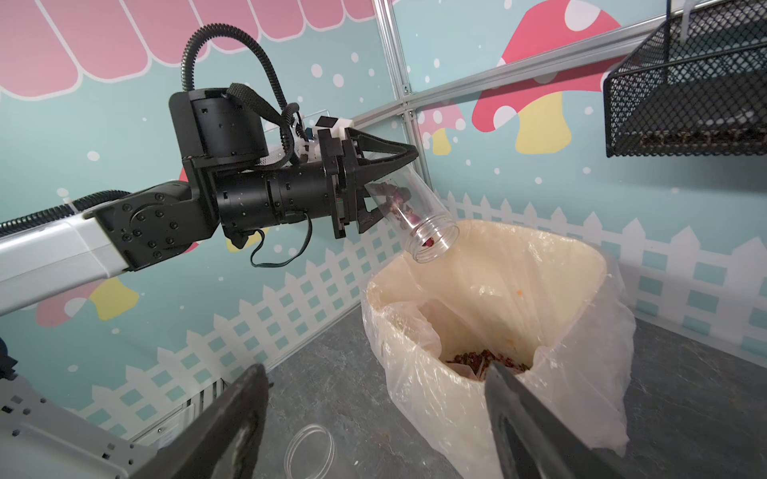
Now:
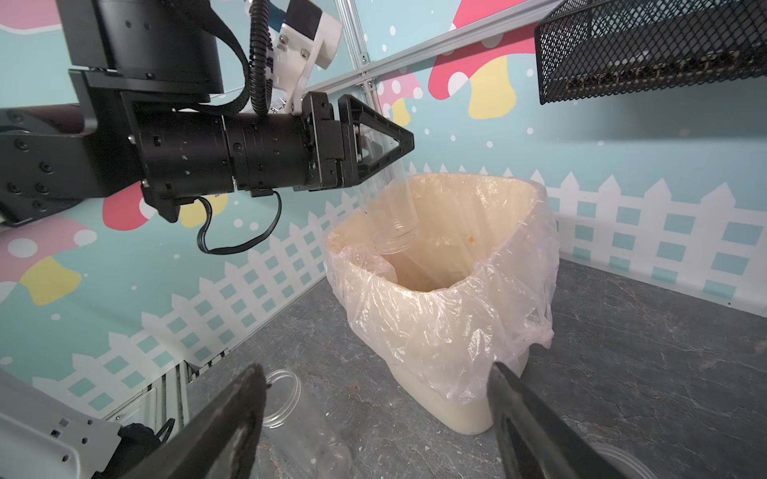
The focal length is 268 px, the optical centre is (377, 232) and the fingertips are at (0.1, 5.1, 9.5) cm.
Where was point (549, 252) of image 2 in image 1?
[623, 338]
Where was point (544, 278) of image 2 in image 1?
[617, 370]
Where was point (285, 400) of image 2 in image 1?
[318, 463]
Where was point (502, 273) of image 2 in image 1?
[567, 367]
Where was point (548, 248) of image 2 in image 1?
[621, 333]
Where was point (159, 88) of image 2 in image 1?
[234, 160]
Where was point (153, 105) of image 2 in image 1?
[226, 172]
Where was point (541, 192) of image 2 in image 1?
[610, 263]
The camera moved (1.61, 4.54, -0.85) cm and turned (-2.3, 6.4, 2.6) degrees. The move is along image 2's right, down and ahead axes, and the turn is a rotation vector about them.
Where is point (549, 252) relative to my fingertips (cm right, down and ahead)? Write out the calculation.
Same point in image 1: (623, 338)
Lens distortion: small, but non-square pixels can throw off triangulation
Depth by eye ~ 25.3 cm
Right of the camera = (x - centre x) * depth / focal length = (549 - 377) * 25.3 / 268 = 16.2 cm
Down from the camera = (y - centre y) * depth / focal length = (252 - 232) * 25.3 / 268 = 1.9 cm
Offset = (right, down, depth) - fingertips = (16.2, 1.9, 25.3) - (0.1, 5.1, 9.5) = (16.1, -3.2, 15.8) cm
Between the fingers? no
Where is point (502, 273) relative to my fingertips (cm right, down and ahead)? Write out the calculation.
Same point in image 1: (567, 367)
Lens distortion: small
With the camera's turn undone = (567, 367) rotated by (2.3, -6.4, -2.6) degrees = (527, 338)
Shift in y = 338 - 273 = 65 px
Pixels from centre = 338 - 232 = 106 px
Depth = (focal length * move down - pixels from centre * move ahead) / shift = (268 * 4.54 - 106 * (-0.85)) / 65 = (1216.72 - (-90.1)) / 65 = 1306.82 / 65 = 20.1 cm
Right of the camera ~ 9.4 cm
Down from the camera ~ 2.9 cm
Offset = (right, down, depth) - fingertips = (9.4, 2.9, 20.1) - (0.1, 5.1, 9.5) = (9.3, -2.2, 10.6) cm
Between the fingers? no
